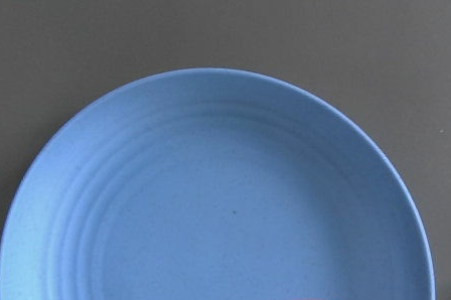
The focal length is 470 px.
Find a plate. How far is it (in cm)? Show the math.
Pixel: (206, 196)
Edge pixels: (0, 250), (417, 216)
Size in the image = √((417 - 0)² + (250 - 216)²) = 418 px
Physical size ≈ 22.0 cm
Distance = focal length · physical size / size in the image = 470 · 22.0 / 418 = 24.7 cm
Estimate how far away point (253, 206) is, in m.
0.263
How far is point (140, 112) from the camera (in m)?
0.253
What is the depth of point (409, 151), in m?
0.257
